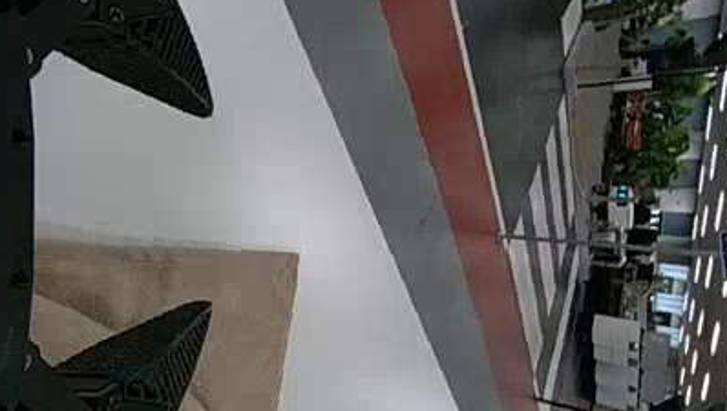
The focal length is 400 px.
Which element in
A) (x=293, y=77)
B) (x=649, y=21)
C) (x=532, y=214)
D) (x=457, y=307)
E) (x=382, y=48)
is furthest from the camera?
(x=649, y=21)

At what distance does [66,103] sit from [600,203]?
29.241 feet

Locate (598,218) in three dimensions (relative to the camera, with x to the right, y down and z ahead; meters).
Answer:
(4.633, 0.252, 7.732)

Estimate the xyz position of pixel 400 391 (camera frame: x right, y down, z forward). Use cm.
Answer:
(6.2, 31.0, 65.3)

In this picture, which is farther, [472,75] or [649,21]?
[649,21]

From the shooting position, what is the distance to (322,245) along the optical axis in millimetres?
487

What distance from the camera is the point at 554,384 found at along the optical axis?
241.01 inches

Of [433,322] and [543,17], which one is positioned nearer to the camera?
[433,322]

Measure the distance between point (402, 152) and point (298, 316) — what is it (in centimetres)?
179.6

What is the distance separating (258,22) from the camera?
0.396 meters

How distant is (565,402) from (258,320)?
822.3 cm

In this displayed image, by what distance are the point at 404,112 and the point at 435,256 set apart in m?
0.953

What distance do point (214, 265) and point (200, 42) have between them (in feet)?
0.653

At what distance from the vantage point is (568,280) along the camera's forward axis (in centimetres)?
693.5

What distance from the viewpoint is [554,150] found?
18.166 feet

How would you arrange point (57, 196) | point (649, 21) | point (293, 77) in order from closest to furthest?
point (57, 196) < point (293, 77) < point (649, 21)

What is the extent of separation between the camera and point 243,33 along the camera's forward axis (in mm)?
384

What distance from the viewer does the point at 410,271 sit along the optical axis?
2.284 meters

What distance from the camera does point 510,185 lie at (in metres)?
3.895

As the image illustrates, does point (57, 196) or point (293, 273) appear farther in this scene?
point (293, 273)

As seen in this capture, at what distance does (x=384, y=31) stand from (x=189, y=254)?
6.301 ft

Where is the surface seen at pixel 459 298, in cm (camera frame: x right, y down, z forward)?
(70.7, 68.6, 290.4)

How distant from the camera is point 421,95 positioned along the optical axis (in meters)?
2.334
